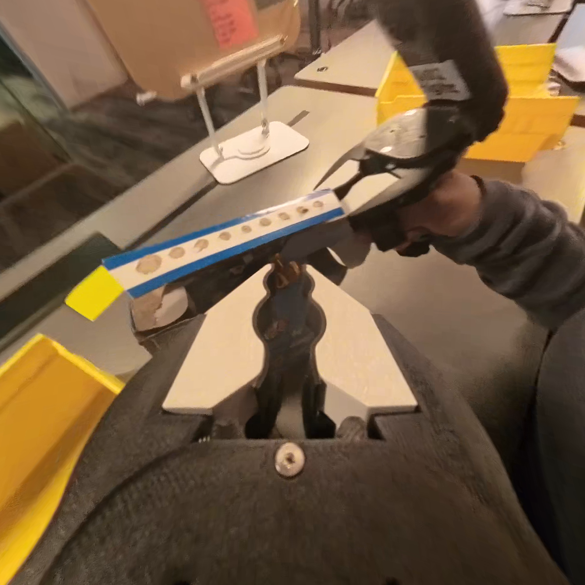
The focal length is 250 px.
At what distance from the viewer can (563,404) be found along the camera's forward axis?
18.4cm

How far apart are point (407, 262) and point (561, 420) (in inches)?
8.85

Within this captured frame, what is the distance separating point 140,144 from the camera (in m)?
2.16

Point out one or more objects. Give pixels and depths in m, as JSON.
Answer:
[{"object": "cross rod", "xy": [238, 62], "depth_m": 0.429}]

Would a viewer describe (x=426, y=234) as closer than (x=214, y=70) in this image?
Yes

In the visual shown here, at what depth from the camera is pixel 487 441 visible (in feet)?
0.19

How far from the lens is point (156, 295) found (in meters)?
0.14

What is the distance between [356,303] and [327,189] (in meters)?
0.12

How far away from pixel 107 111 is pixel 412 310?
3813mm

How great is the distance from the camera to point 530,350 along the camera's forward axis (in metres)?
0.28

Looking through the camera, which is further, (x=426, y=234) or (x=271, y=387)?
(x=271, y=387)

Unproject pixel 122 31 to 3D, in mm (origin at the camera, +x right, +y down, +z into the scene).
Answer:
(-236, -362, 341)

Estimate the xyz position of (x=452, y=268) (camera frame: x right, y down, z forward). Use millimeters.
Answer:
(224, -34, 343)

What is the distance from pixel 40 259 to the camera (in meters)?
0.46

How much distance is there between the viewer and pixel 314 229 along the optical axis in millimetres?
169

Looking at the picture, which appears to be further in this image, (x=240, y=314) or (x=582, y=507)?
(x=582, y=507)

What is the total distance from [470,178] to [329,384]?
0.721ft

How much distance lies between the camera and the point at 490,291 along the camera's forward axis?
31.7cm
